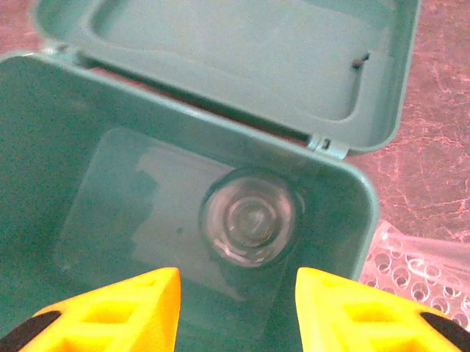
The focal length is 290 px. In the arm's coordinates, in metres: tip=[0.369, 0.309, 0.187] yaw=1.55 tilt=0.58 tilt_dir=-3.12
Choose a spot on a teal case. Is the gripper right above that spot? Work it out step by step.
Teal case: pixel (116, 169)
Spot straight below the gripper: (242, 244)
Gap right in the picture ≈ -0.117 m
Gap up in the picture ≈ 0.062 m
Picture right, in the arm's axes = (cos(yaw), sin(yaw)) = (cos(1.55), sin(1.55)) = (0.021, 1.000)
Picture up, in the arm's axes = (-sin(yaw), cos(yaw)) = (-1.000, 0.021)
Move = gap right × picture right + gap up × picture up = -0.117 × (0.021, 1.000) + 0.062 × (-1.000, 0.021) = (-0.064, -0.116) m
New position = tip + move = (0.369, 0.309) + (-0.064, -0.116) = (0.305, 0.193) m
Length of the move = √((-0.064)² + (-0.116)²) = 0.132 m
Lined up (within 0.02 m)? 0.132 ≥ 0.02, so no
